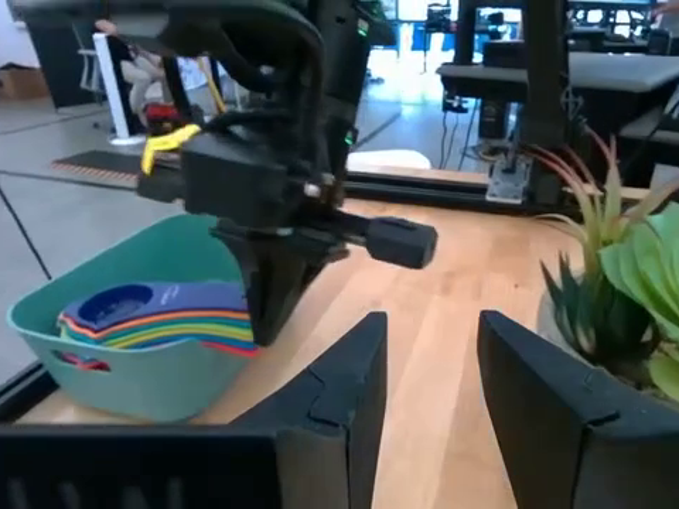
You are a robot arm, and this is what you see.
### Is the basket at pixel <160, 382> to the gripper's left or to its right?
left

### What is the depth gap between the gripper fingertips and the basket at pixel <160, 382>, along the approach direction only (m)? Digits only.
0.155

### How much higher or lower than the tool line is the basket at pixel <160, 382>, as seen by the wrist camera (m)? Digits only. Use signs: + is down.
+0.121

